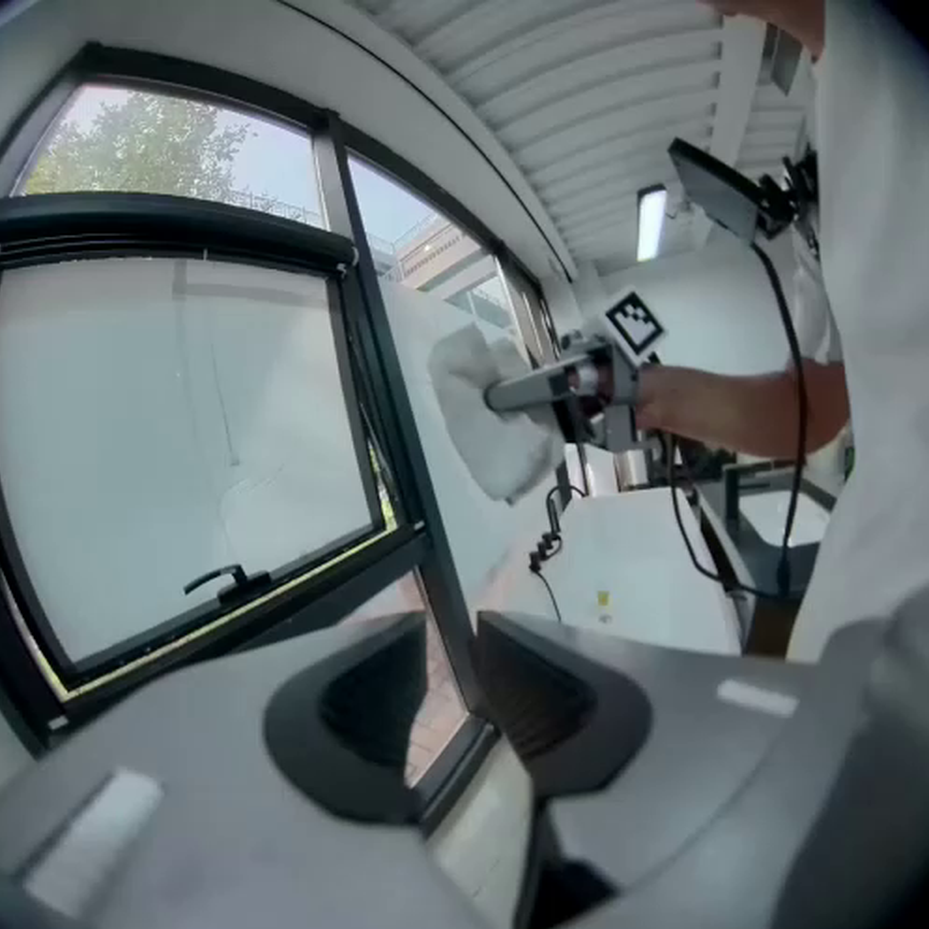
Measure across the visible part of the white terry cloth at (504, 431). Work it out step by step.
Actual size: about 15.9 cm
Endpoints: (453, 333), (534, 487)
Size in the image = sqrt((534 - 453)^2 + (487 - 333)^2) = 174 px
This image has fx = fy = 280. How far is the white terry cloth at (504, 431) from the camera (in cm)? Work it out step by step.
Distance = focal length * actual size / size in the image = 280 * 15.9 / 174 = 25.6 cm
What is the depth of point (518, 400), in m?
0.229
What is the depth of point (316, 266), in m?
0.563
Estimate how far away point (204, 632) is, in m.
0.337
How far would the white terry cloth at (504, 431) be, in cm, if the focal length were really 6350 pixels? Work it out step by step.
Distance = focal length * actual size / size in the image = 6350 * 15.9 / 174 = 580.3 cm
